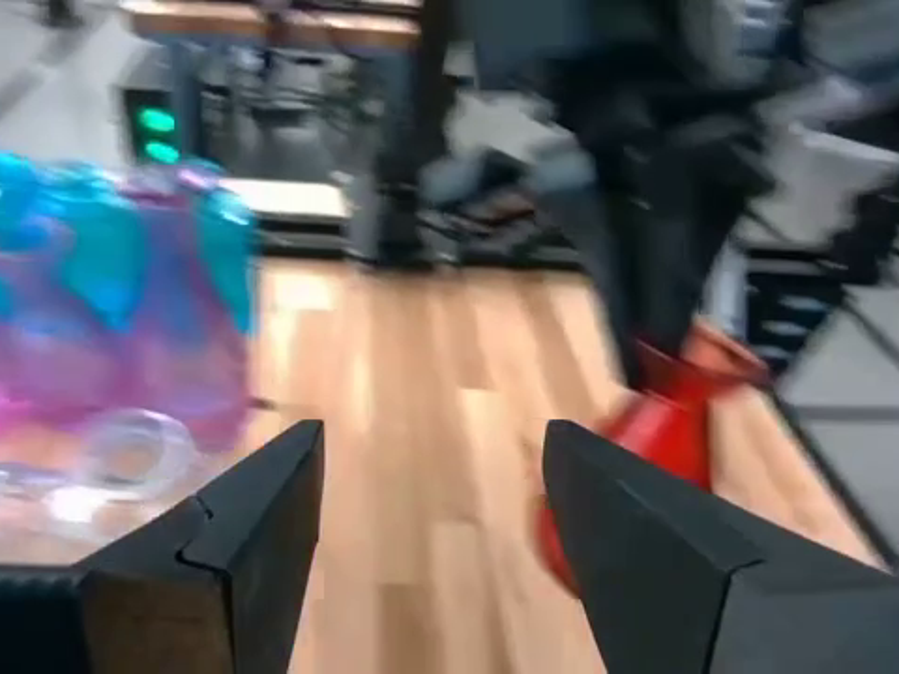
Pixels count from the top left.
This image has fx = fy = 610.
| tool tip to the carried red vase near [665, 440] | 5.0 inches |
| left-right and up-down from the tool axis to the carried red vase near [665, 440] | right by 3.3 inches, down by 1.8 inches |
